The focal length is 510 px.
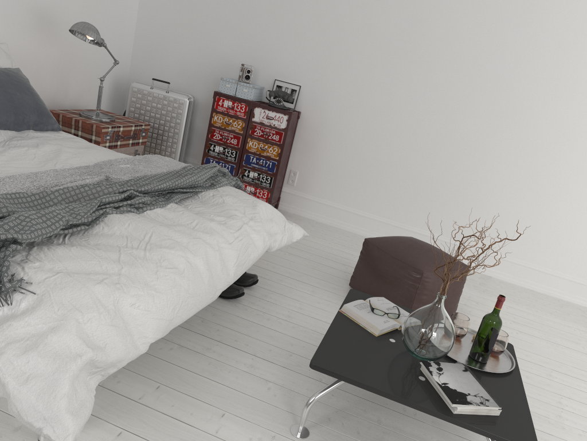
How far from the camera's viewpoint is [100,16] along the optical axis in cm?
443

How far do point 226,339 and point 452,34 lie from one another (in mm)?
3123

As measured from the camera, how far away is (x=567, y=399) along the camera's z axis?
270cm

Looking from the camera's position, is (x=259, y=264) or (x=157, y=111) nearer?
(x=259, y=264)

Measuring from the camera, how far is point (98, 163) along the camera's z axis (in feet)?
8.89

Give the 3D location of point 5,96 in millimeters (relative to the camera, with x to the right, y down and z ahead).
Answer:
(-1691, -728, 2984)

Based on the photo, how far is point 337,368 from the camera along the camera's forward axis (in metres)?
1.86

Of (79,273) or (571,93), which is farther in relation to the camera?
(571,93)

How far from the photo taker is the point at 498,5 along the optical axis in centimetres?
399

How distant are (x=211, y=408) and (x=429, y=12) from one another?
3556 millimetres

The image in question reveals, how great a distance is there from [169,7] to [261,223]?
3031 millimetres

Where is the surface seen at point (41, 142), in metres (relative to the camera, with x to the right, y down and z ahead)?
(-1.43, -0.44, 2.88)

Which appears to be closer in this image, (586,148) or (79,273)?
(79,273)

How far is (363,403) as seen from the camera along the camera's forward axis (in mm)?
2236

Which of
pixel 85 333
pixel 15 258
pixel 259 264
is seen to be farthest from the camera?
pixel 259 264

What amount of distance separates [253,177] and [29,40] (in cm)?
204

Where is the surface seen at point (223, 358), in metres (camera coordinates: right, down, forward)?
(-0.32, 0.63, 2.31)

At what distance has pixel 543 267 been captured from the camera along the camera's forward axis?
4.31m

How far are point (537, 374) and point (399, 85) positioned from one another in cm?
253

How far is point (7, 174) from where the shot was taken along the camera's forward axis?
2.44 m

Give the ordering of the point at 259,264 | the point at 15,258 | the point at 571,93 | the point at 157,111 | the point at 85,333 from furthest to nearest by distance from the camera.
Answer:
the point at 157,111
the point at 571,93
the point at 259,264
the point at 15,258
the point at 85,333

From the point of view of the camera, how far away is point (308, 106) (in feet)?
15.1

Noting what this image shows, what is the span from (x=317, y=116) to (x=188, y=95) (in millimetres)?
1221
